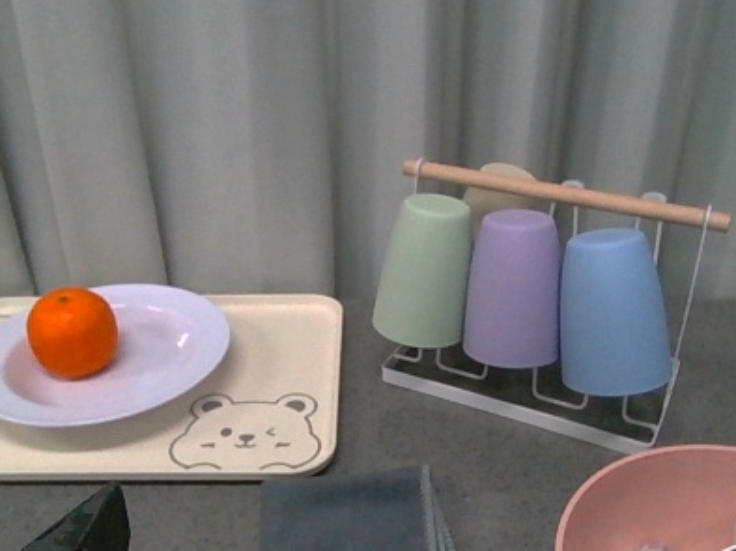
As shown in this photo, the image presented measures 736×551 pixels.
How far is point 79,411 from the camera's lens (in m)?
0.600

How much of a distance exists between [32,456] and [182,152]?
12.49 inches

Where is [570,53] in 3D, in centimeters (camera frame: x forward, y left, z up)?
(73.2, -19.4, 21.2)

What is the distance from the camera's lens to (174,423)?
599 millimetres

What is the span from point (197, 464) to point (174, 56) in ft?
1.213

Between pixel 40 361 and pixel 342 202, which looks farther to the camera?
pixel 342 202

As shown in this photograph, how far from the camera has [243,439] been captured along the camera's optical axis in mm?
578

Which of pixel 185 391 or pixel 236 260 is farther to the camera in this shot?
pixel 236 260

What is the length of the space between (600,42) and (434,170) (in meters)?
0.235

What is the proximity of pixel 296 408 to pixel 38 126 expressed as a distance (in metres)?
0.358

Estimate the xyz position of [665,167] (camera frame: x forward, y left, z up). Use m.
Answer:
(0.763, -0.300, 0.108)

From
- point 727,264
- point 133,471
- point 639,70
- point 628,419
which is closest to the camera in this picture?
point 133,471

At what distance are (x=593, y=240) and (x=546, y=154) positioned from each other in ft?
0.815

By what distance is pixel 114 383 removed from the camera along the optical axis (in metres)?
0.650

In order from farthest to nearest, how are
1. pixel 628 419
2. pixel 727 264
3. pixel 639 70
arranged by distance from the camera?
pixel 727 264
pixel 639 70
pixel 628 419

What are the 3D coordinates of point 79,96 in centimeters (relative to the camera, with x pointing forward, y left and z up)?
(67.9, 26.0, 16.1)

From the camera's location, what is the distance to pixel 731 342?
727 mm

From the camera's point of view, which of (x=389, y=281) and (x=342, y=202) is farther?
(x=342, y=202)

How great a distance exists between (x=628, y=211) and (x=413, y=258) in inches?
6.42

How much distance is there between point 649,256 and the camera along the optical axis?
52.3cm

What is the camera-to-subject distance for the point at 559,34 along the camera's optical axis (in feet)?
2.292

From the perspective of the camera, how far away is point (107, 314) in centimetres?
65.5

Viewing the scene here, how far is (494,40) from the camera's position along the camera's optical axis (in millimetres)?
716
